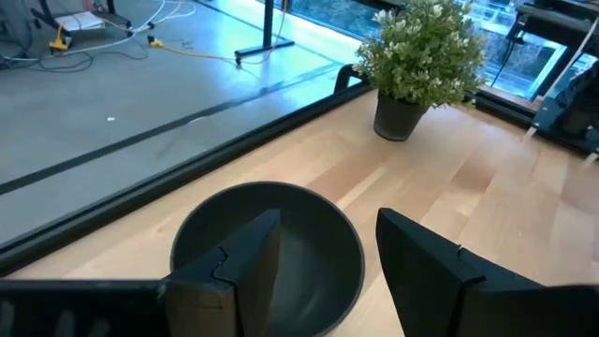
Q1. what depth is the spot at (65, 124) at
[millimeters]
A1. 1787 mm

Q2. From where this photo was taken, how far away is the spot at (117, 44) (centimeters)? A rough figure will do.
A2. 269 cm

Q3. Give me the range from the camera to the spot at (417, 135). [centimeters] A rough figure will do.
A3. 56 cm

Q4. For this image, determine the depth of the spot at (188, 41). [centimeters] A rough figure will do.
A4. 294 cm

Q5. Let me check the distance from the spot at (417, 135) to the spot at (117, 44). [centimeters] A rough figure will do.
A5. 303 cm

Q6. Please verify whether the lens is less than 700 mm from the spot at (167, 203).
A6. yep

